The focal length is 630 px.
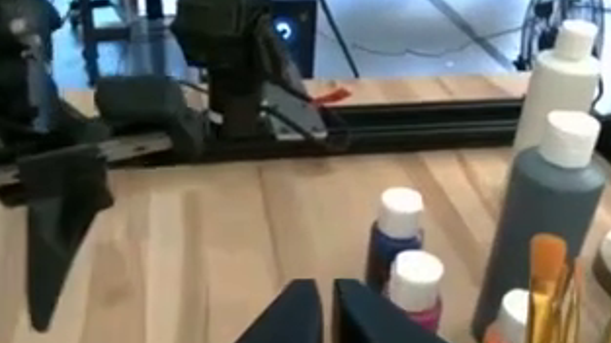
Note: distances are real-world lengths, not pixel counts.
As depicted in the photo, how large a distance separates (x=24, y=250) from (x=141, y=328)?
0.439 ft

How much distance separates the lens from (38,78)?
29.5 centimetres

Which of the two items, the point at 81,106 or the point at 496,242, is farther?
the point at 81,106

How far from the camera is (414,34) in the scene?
10.685ft

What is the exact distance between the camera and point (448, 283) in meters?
0.478

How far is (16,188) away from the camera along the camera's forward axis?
302 mm

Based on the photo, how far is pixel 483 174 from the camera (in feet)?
2.020

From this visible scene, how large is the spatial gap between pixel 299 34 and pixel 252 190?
5.938 feet

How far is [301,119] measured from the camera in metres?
0.629

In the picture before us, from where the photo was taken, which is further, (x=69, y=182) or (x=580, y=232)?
(x=580, y=232)

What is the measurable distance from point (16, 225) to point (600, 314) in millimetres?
455

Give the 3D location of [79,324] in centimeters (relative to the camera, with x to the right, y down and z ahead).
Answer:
(-15.4, 10.4, 42.0)

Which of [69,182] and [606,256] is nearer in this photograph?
[69,182]

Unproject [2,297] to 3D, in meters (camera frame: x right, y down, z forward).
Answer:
(-0.216, 0.090, 0.439)

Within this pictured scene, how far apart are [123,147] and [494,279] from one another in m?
0.239

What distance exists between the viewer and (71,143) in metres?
0.299

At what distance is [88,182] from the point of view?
0.986 feet

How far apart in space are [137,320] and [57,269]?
155 mm

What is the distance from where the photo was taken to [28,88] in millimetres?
285

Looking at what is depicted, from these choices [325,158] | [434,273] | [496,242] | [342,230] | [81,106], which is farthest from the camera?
[81,106]

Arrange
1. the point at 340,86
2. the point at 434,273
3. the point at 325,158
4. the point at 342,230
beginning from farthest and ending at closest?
1. the point at 340,86
2. the point at 325,158
3. the point at 342,230
4. the point at 434,273

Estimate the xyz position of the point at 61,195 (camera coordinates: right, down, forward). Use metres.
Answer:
(-0.112, 0.011, 0.286)

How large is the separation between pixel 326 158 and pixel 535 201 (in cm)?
29.5
